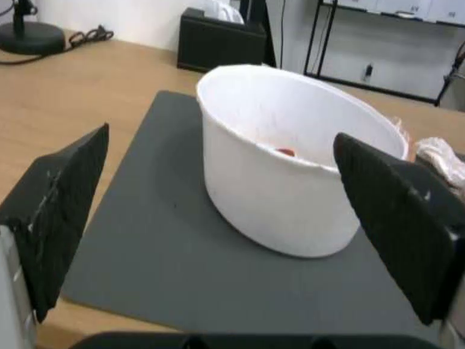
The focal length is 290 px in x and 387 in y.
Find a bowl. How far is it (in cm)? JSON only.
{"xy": [281, 167], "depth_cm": 25.8}
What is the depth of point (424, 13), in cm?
250.4
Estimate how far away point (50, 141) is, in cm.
41.4
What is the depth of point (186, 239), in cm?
31.0
